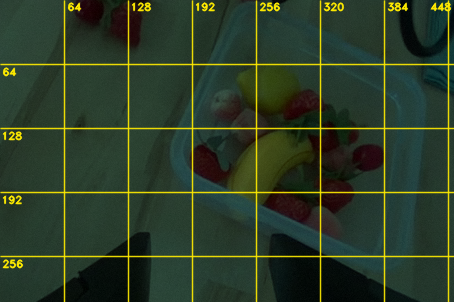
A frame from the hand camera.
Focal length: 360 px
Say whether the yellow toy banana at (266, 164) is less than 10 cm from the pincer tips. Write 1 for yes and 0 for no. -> 0
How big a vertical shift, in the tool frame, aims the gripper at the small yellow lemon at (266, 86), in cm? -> Up by 3.3 cm
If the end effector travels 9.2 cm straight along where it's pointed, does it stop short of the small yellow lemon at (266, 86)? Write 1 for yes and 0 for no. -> 1
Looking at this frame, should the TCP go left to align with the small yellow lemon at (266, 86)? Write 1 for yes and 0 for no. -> 0
